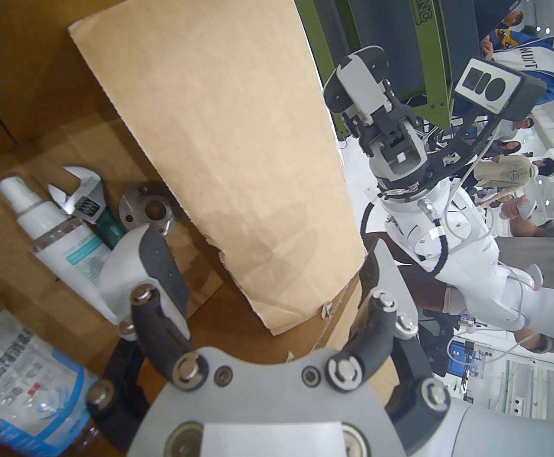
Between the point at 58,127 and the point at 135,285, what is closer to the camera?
the point at 135,285

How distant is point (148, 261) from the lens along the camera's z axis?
0.088 meters

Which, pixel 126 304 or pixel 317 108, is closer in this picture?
pixel 126 304

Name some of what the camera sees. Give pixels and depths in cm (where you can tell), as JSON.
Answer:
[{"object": "adjustable wrench", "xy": [83, 196], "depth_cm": 15.7}, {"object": "round metal flange", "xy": [144, 210], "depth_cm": 19.2}, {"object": "blue label", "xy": [33, 389]}, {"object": "white spray bottle", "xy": [56, 242], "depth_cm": 14.5}]

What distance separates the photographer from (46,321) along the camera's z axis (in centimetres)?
15.4

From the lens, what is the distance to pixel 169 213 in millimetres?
206

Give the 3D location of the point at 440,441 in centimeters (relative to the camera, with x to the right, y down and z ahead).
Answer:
(28.0, 34.2, 28.9)

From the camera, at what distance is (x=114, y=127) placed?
17.9 cm

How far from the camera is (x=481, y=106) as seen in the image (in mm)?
164

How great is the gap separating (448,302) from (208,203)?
975 millimetres

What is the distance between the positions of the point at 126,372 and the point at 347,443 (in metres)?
0.071

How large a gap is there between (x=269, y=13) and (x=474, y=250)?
0.367 meters

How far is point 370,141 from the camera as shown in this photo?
0.618 feet

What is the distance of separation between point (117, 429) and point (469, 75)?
1.069ft

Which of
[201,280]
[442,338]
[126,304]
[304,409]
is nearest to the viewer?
[304,409]

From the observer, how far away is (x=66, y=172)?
0.158 metres

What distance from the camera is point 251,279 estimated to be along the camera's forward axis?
0.481ft

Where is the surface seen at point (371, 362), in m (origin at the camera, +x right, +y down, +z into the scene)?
(0.032, 0.041, 0.062)
